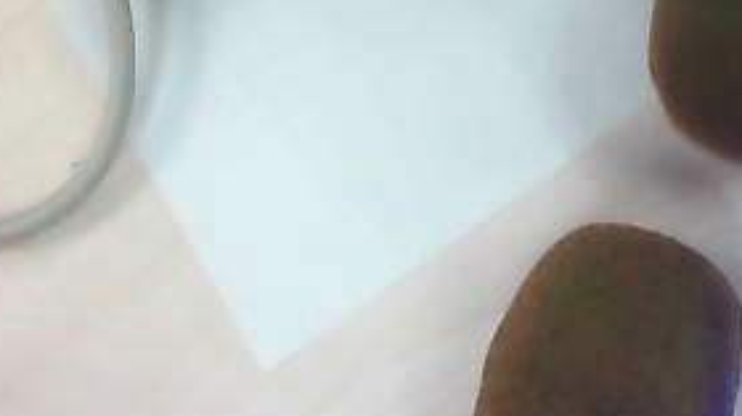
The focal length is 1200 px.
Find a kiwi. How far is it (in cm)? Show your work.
Location: (613, 356)
Edge pixels: (487, 365), (733, 415)
Apparent size = sqrt((733 - 487)**2 + (415 - 365)**2) = 251 px
Actual size ~ 5.4 cm
Distance = focal length * actual size / apparent size = 1200 * 5.4 / 251 = 25.8 cm
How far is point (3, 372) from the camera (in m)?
0.32
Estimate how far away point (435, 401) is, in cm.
30.5
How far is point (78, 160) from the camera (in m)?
0.33
